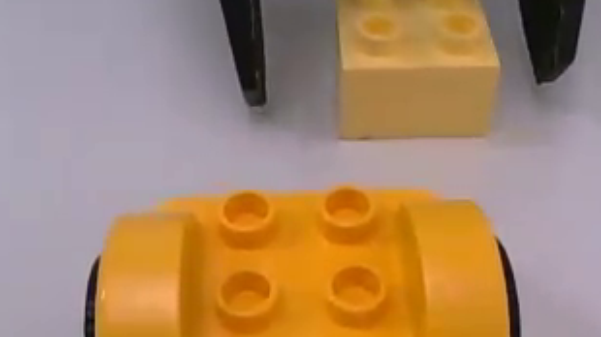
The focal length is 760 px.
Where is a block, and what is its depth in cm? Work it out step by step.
Position in the image: (421, 66)
Edge pixels: (340, 55), (495, 52)
Size in the image = √((495 - 340)² + (55 - 52)²) = 155 px
Physical size ≈ 3.2 cm
Distance from the camera = focal length × physical size / size in the image = 760 × 3.2 / 155 = 15.7 cm
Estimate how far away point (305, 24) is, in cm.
19.7
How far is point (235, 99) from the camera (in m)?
0.18
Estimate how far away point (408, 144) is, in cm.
16.7
